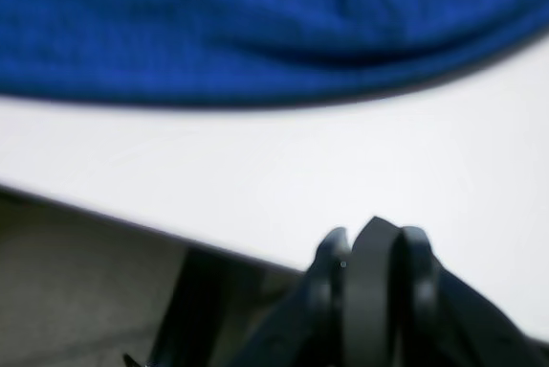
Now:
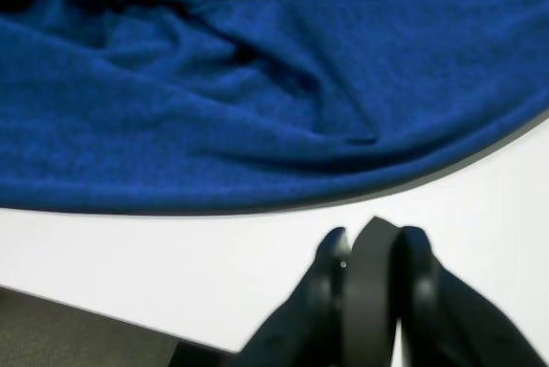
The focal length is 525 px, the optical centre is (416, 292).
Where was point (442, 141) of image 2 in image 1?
[473, 34]
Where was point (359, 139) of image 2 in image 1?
[386, 30]
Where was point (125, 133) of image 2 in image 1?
[136, 20]
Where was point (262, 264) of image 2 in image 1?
[288, 162]
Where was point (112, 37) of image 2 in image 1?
out of view
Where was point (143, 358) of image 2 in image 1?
[138, 306]
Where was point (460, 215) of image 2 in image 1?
[493, 113]
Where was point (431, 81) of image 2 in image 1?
out of view
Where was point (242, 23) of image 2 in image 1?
out of view
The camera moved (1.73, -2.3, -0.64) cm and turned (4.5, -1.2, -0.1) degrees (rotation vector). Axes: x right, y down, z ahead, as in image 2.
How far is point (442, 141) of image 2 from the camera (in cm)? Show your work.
Match in image 1: (473, 34)
Lens distortion: small
Without the rotation = (473, 34) rotated by (-4.5, 1.2, 0.1) degrees = (482, 83)
Shift in y = 83 - 141 = -58 px
Pixels from centre = 83 - 292 = -209 px
Depth = (focal length * move down - pixels from centre * move ahead) / shift = (525 * (-2.3) - (-209) * (-0.64)) / (-58) = (-1207.5 - 133.76) / (-58) = -1341.26 / (-58) = 23.1 cm
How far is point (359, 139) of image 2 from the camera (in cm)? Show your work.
Match in image 1: (386, 30)
Lens distortion: small
Without the rotation = (386, 30) rotated by (-4.5, 1.2, 0.1) degrees = (398, 80)
Shift in y = 80 - 139 = -59 px
Pixels from centre = 80 - 292 = -212 px
Depth = (focal length * move down - pixels from centre * move ahead) / shift = (525 * (-2.3) - (-212) * (-0.64)) / (-59) = (-1207.5 - 135.68) / (-59) = -1343.18 / (-59) = 22.8 cm
